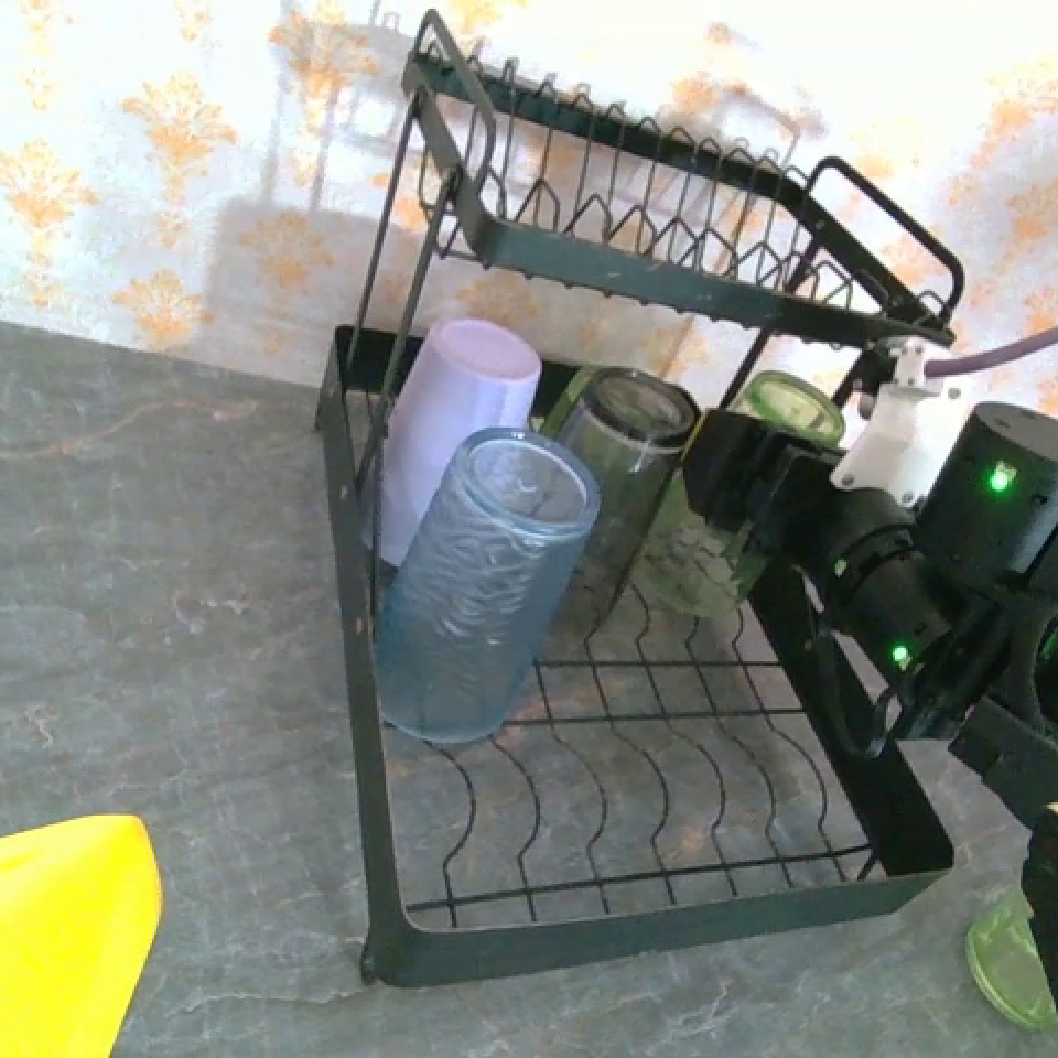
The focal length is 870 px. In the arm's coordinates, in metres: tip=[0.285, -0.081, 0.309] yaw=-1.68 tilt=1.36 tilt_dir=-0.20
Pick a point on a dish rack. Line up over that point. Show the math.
Dish rack: pixel (668, 799)
Spot straight below the gripper: below the image
Gap right in the image ≈ 0.151 m
Gap up in the image ≈ 0.215 m
Image right, in the arm's axes = (cos(yaw), sin(yaw)) = (cos(-1.68), sin(-1.68)) = (-0.109, -0.994)
Image up, in the arm's axes = (-sin(yaw), cos(yaw)) = (0.994, -0.109)
Move = gap right · image right + gap up · image up = 0.151 · (-0.109, -0.994) + 0.215 · (0.994, -0.109) = (0.197, -0.174) m
New position = tip + move = (0.285, -0.081) + (0.197, -0.174) = (0.482, -0.255) m
Distance to move = √(0.197² + (-0.174)²) = 0.263 m
Lined up before moving (within 0.02 m)? 0.263 ≥ 0.02, so no
